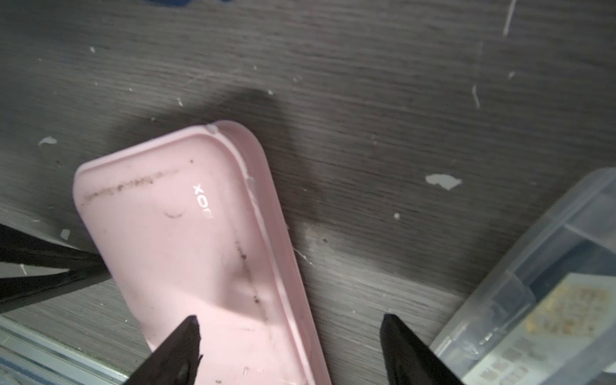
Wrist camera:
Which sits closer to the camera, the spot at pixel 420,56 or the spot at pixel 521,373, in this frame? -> The spot at pixel 420,56
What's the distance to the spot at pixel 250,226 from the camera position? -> Around 9.2 centimeters
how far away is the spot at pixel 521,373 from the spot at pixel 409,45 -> Around 13.9 centimeters
